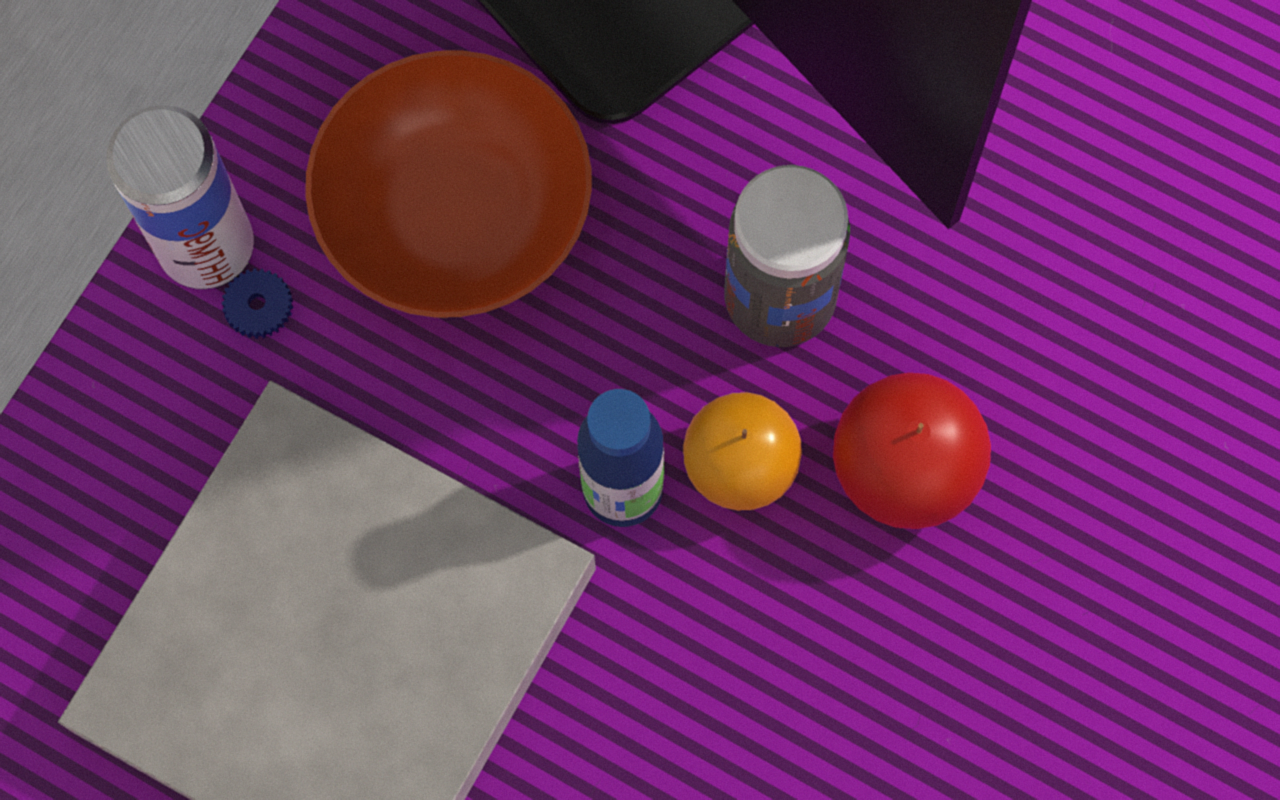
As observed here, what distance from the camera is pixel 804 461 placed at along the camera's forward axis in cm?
130.5

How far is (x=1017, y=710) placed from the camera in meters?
1.266

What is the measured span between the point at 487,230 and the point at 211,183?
17.4 centimetres

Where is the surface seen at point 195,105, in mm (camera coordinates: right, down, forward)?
(-402, -266, 2228)

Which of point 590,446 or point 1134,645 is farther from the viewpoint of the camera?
point 1134,645

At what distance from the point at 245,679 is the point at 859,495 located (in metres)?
0.324

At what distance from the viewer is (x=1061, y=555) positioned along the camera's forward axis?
4.230ft

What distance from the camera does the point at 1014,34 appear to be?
103.4 cm

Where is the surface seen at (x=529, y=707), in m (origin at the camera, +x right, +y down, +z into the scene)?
(-0.057, 0.158, 1.269)

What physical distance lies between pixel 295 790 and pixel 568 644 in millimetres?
159

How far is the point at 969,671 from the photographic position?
127.2cm

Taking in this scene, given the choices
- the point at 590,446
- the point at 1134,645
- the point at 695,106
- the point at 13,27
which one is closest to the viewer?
the point at 590,446

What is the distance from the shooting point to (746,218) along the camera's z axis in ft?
3.982

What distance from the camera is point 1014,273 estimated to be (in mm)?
1334

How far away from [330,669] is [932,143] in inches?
15.67

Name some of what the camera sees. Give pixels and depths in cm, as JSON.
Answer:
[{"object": "box", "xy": [329, 624], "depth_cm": 124.7}, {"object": "can", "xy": [180, 196], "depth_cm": 121.0}]

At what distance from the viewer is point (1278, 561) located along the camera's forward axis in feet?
4.224
